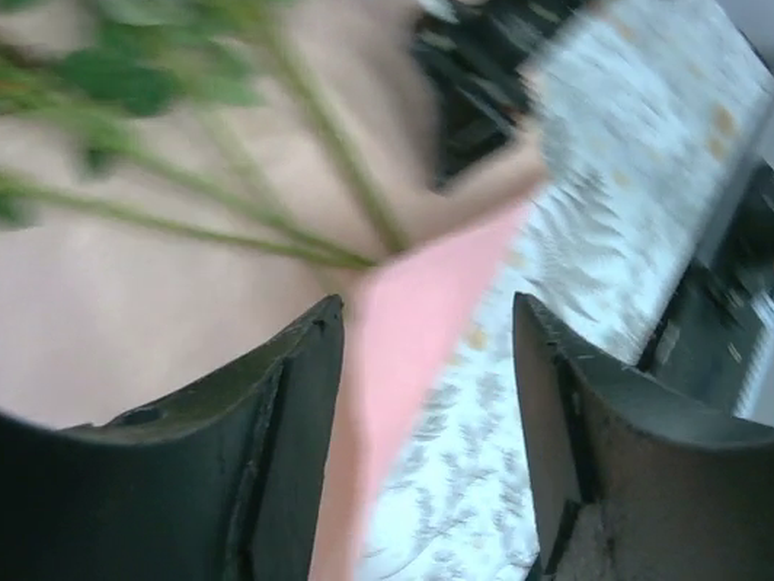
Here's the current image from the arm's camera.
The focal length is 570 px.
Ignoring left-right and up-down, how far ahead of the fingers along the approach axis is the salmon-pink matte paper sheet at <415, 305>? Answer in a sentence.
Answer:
Moving straight along its axis, the tool tip reaches the level of the salmon-pink matte paper sheet at <415, 305> after 0.150 meters.
